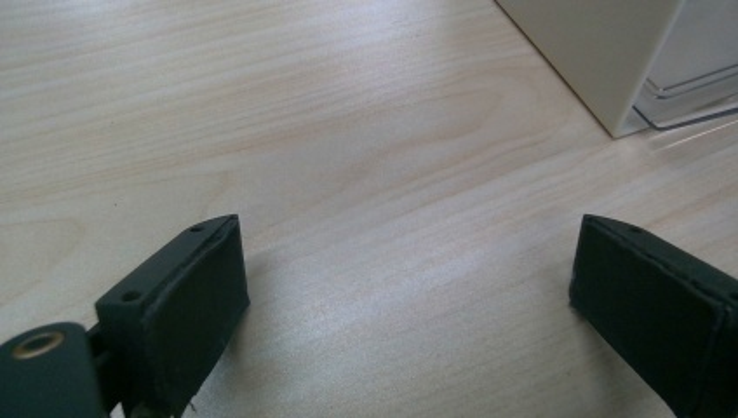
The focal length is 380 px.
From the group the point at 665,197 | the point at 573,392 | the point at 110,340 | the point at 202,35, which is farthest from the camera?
the point at 202,35

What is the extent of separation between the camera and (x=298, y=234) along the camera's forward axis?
138 millimetres

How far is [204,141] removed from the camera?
16.1 cm

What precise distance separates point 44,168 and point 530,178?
199mm

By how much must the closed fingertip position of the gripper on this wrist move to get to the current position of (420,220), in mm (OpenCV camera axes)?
(9, -2, 28)

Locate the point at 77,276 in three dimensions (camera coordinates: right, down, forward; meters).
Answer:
(-0.103, 0.024, 0.132)

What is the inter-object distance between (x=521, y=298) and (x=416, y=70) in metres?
0.114

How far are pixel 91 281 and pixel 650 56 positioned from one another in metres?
0.210

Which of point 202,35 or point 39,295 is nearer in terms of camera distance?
point 39,295

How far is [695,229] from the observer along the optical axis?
0.135 meters

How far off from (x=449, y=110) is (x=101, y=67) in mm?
171

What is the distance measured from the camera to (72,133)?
0.164 m

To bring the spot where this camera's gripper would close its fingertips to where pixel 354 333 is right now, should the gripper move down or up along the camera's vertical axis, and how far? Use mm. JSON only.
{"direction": "down", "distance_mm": 33}

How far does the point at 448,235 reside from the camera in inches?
5.38

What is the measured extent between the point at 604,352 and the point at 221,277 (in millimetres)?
108

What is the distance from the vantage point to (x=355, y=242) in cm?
13.6

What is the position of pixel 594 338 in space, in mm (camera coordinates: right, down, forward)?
(69, 39, 113)

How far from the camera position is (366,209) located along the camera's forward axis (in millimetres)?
143

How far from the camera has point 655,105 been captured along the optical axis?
15.1 centimetres

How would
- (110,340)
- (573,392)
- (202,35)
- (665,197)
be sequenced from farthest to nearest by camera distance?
(202,35) → (665,197) → (573,392) → (110,340)

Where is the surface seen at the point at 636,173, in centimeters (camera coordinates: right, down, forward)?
(10.7, -1.4, 14.8)

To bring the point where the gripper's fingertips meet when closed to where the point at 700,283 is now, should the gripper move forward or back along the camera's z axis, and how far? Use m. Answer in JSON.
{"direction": "back", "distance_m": 0.048}

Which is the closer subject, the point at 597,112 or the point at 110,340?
the point at 110,340

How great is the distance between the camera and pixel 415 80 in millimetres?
176

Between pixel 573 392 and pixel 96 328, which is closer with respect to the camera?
pixel 96 328

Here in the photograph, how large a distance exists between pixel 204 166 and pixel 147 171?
24 mm

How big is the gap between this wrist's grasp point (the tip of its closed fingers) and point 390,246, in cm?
2.4
